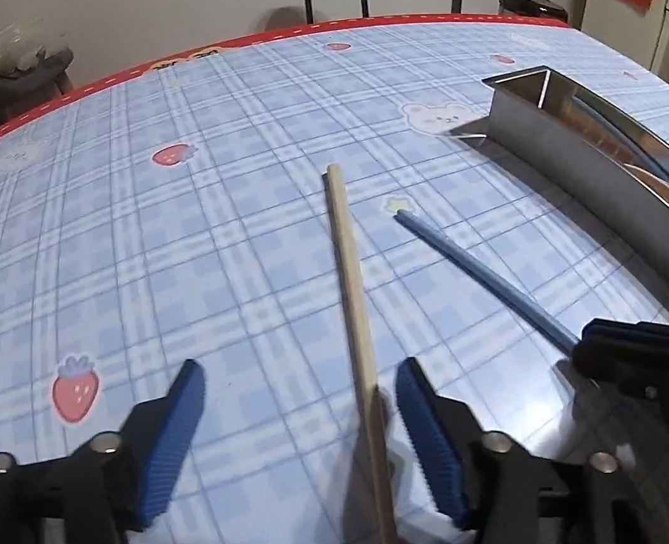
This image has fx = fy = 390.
**Question:** Which of the long metal tray at pixel (553, 144) and the blue chopstick at pixel (478, 277) is at the greater distance from the camera?
**Answer:** The long metal tray.

**Question:** Is the surface at (567, 261) out past 400 millimeters from the camera? Return a boolean.
**Answer:** false

**Question:** Say whether the surface at (318, 112) is located less than 600 millimeters from the camera that shot this. Return a boolean.
**Answer:** true

**Question:** Is the surface at (210, 61) more in the foreground than the beige chopstick at pixel (352, 271)? Return a boolean.
**Answer:** false

**Question:** depth of the surface at (31, 87)
I need it in mm.
**Answer:** 568 millimeters, roughly.

**Question:** Estimate the camera's range to the surface at (171, 92). I need it in mm.
**Answer:** It's about 292 millimeters away.

**Question:** Can you measure the blue chopstick at pixel (478, 277) to the long metal tray at pixel (553, 144), in mm?
**Answer:** About 107 millimeters, straight-line.

**Question:** Work out how far the surface at (157, 11) is from the camera's viewpoint. I need it in mm.
**Answer:** Somewhere near 812 millimeters.

